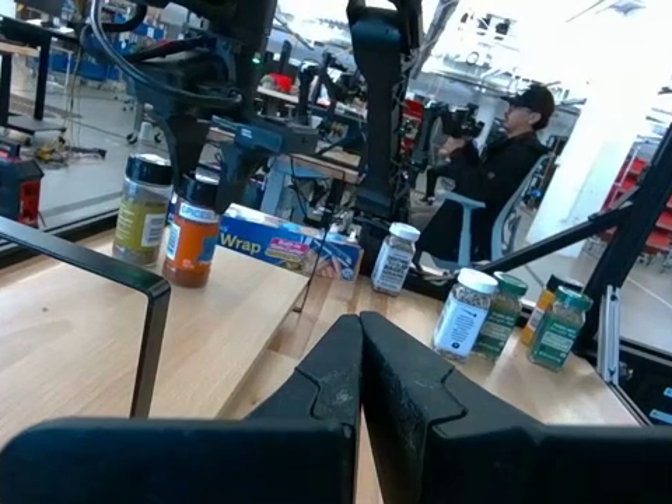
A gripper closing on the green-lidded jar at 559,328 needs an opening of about 4.7 centimeters.
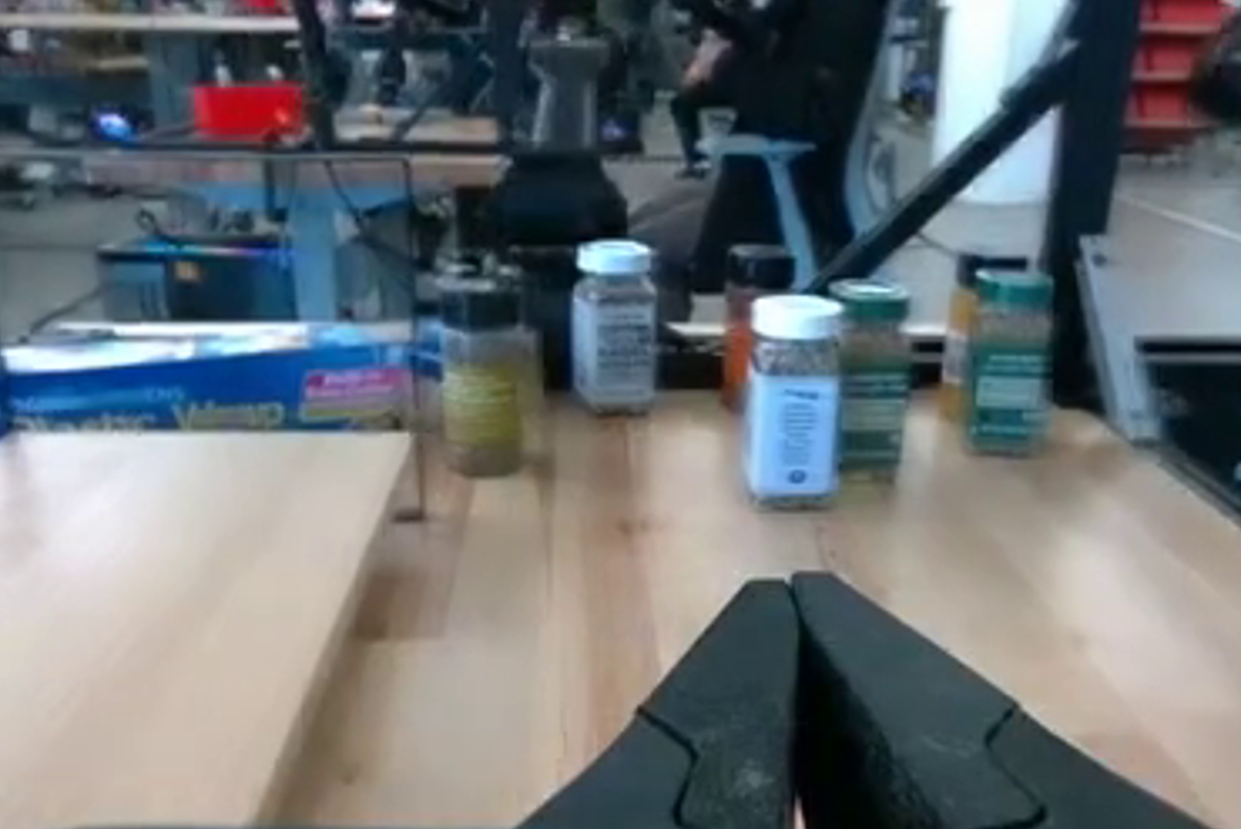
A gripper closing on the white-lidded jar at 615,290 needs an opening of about 5.3 centimeters.
